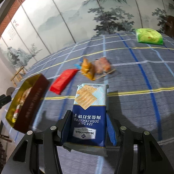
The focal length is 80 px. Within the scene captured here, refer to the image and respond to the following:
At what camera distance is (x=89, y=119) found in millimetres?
105

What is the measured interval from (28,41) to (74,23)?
95.8cm

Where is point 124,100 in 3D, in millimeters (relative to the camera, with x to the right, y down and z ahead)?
(76, 27, 152)

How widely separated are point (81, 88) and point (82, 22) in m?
1.053

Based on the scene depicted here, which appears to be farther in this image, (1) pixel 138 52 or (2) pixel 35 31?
(2) pixel 35 31

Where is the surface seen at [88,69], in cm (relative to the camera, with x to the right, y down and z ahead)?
(0.4, -4.7, 21.9)

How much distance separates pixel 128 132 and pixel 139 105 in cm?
9.1

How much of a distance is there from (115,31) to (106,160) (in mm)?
1153

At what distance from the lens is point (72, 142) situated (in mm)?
87

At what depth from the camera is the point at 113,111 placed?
0.147m

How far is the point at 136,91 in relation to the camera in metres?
0.153

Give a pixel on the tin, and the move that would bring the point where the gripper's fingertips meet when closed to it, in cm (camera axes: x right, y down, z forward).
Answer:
[34, 96], offset (-18.5, -1.1, 11.4)

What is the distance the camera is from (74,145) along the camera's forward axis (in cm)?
8.5

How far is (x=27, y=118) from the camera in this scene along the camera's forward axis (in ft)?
0.664

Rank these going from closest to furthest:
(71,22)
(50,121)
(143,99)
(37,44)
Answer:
(143,99), (50,121), (71,22), (37,44)

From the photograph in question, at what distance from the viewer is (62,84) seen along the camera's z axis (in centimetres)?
24.6

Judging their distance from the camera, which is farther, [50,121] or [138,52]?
[138,52]

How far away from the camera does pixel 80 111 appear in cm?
11.6
